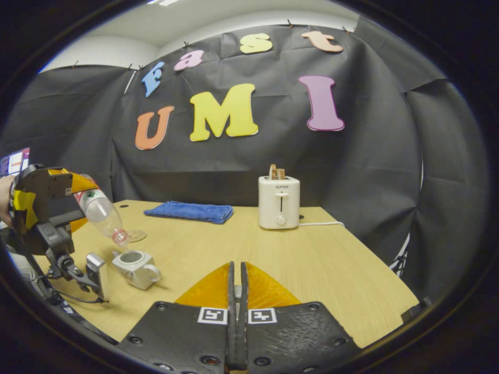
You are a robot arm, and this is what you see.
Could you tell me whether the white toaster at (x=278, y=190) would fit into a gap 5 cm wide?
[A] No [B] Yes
[A] No
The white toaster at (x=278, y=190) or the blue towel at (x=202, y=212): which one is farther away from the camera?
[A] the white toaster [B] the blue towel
[B] the blue towel
